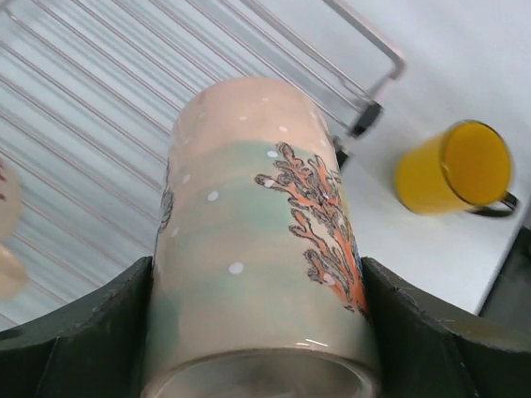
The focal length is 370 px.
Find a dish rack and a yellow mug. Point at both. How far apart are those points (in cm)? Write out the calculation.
Dish rack: pixel (80, 82), depth: about 35.2 cm
Yellow mug: pixel (458, 171), depth: about 42.1 cm
Offset in the image plane: about 41.0 cm
Depth offset = 42.1 - 35.2 = 6.9 cm
Total distance = sqrt(offset in the image plane^2 + depth offset^2) = sqrt(41.0^2 + 6.9^2) = 41.6 cm
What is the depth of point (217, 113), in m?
0.149
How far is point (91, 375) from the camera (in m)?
0.079
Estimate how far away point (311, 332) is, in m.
0.089
